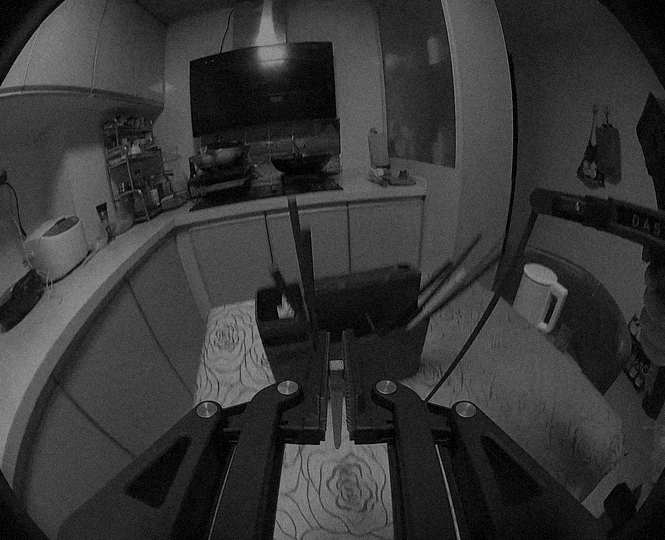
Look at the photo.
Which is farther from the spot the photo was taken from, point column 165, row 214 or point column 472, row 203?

Point column 165, row 214.

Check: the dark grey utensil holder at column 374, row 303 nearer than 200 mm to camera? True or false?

False.

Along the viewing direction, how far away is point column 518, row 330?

415 mm.

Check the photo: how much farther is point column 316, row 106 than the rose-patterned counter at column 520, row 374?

906 mm.

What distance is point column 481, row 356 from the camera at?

379 mm.

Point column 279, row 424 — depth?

66 mm.

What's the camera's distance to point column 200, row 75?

979 mm.

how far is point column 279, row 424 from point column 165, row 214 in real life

1415 mm.

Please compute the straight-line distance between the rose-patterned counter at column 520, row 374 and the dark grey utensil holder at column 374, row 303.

296 mm.

